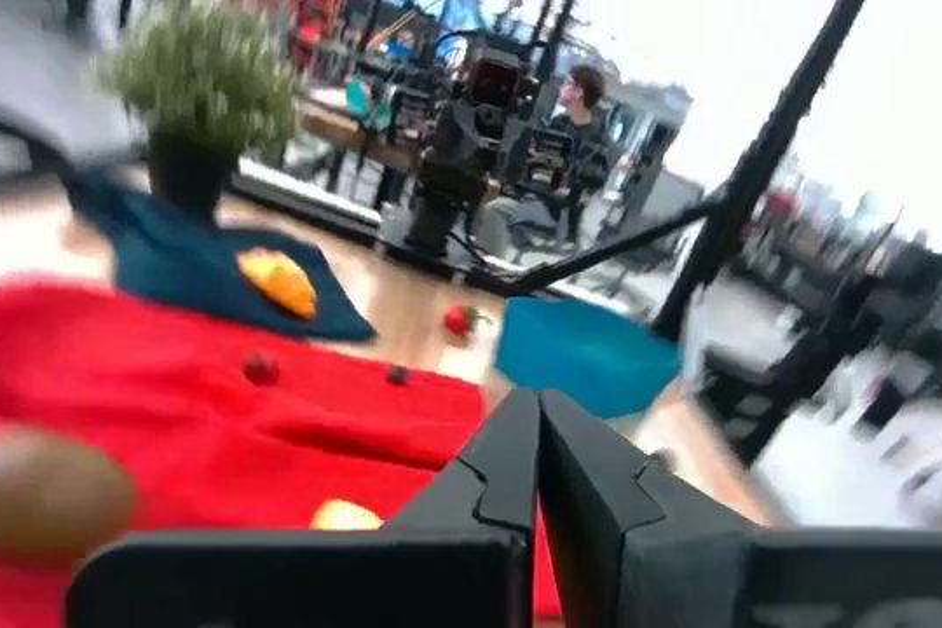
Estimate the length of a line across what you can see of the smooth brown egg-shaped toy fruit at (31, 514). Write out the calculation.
Real size ≈ 4.8 cm
Endpoints: (20, 560), (52, 433)
Size in pixels = sqrt((52 - 20)^2 + (560 - 433)^2) = 131 px
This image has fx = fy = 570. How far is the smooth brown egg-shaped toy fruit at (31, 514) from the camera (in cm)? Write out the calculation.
Depth = focal length * real size / size in pixels = 570 * 4.8 / 131 = 20.9 cm
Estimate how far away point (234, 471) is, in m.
0.30
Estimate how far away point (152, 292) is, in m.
0.42
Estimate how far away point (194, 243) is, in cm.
50.1
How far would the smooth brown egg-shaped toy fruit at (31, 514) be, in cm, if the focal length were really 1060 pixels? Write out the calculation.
Depth = focal length * real size / size in pixels = 1060 * 4.8 / 131 = 38.8 cm
